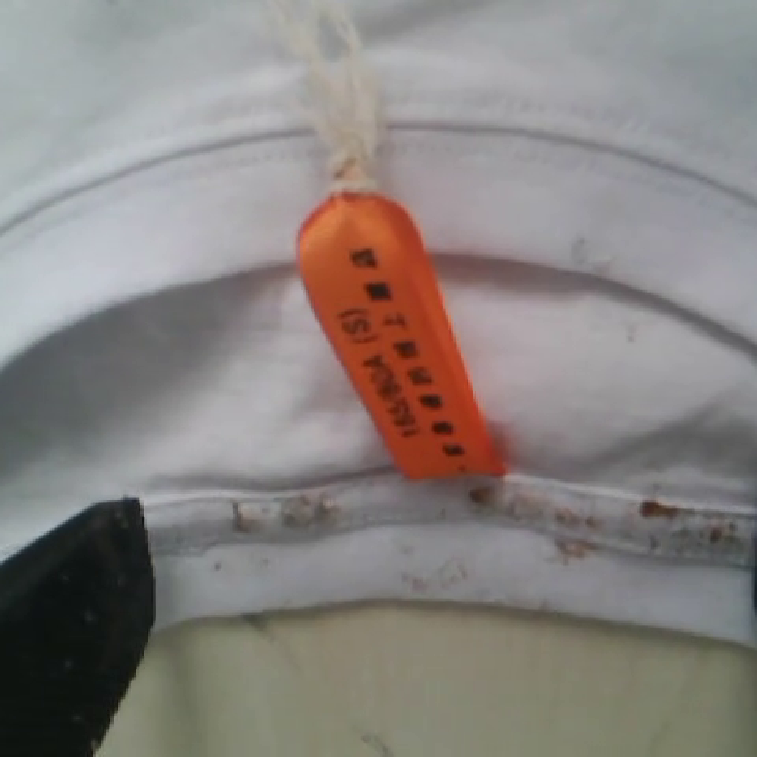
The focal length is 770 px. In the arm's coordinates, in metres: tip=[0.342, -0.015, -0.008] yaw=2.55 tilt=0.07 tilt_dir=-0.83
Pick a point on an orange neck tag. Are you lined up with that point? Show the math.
Orange neck tag: at (398, 338)
Going straight down, the gripper lands at: (458, 520)
Error right in the picture: about -0.008 m
Error up in the picture: about 0.037 m
Picture right, in the arm's axes = (cos(yaw), sin(yaw)) = (cos(2.55), sin(2.55)) = (-0.830, 0.558)
Picture up, in the arm's axes = (-sin(yaw), cos(yaw)) = (-0.558, -0.830)
Move = error right * picture right + error up * picture up = -0.008 * (-0.830, 0.558) + 0.037 * (-0.558, -0.830) = (-0.014, -0.035) m
Goal = tip + move = (0.342, -0.015) + (-0.014, -0.035) = (0.328, -0.050) m
Length of the move = sqrt((-0.014)^2 + (-0.035)^2) = 0.038 m
Lined up (within 0.02 m)? 0.038 >= 0.02, so no
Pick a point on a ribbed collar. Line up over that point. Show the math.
Ribbed collar: at (464, 552)
Going straight down, the gripper lands at: (458, 520)
Error right in the picture: about 0.001 m
Error up in the picture: about -0.007 m
Picture right, in the arm's axes = (cos(yaw), sin(yaw)) = (cos(2.55), sin(2.55)) = (-0.830, 0.558)
Picture up, in the arm's axes = (-sin(yaw), cos(yaw)) = (-0.558, -0.830)
Move = error right * picture right + error up * picture up = 0.001 * (-0.830, 0.558) + (-0.007) * (-0.558, -0.830) = (0.003, 0.006) m
Goal = tip + move = (0.342, -0.015) + (0.003, 0.006) = (0.345, -0.009) m
Length of the move = sqrt(0.003^2 + 0.006^2) = 0.007 m
Already lined up (within 0.02 m)? 0.007 < 0.02, so yes
